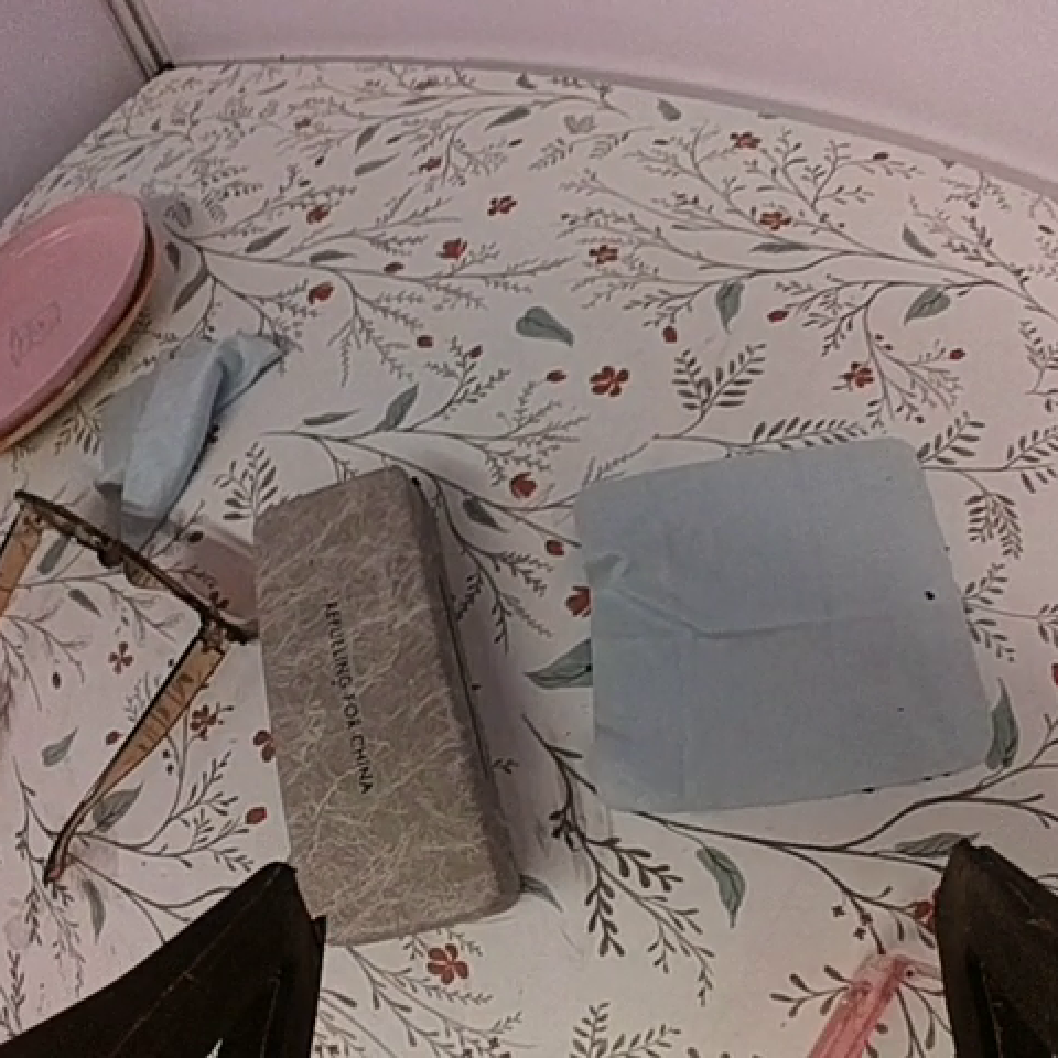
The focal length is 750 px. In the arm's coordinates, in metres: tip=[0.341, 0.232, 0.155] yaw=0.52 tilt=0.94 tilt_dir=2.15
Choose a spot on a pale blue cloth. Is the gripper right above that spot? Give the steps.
Pale blue cloth: pixel (783, 649)
Where the gripper would land: (665, 904)
Gap right in the image: about 0.044 m
Gap up in the image: about 0.085 m
Image right, in the arm's axes = (cos(yaw), sin(yaw)) = (cos(0.52), sin(0.52)) = (0.868, 0.497)
Image up, in the arm's axes = (-sin(yaw), cos(yaw)) = (-0.497, 0.868)
Move = gap right * image right + gap up * image up = 0.044 * (0.868, 0.497) + 0.085 * (-0.497, 0.868) = (-0.004, 0.096) m
Goal = tip + move = (0.341, 0.232) + (-0.004, 0.096) = (0.337, 0.328) m
Distance to move = sqrt((-0.004)^2 + 0.096^2) = 0.096 m
Lined up (within 0.02 m)? 0.096 >= 0.02, so no
